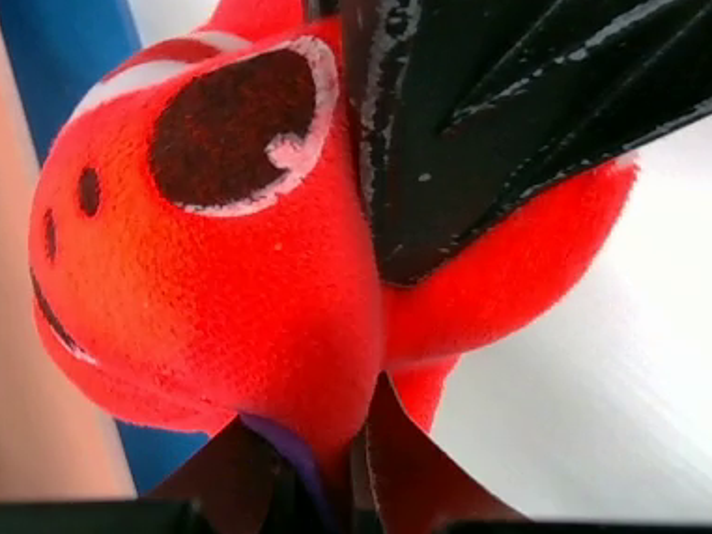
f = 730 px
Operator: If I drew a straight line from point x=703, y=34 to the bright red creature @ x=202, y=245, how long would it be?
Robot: 63mm
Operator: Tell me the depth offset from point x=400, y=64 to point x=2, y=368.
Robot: 312mm
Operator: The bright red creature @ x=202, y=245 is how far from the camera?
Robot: 87mm
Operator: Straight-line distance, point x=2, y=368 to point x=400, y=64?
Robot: 376mm
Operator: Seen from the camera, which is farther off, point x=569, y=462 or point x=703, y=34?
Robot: point x=569, y=462
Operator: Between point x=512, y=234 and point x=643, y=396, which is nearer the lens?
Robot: point x=512, y=234
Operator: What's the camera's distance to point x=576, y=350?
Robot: 395mm
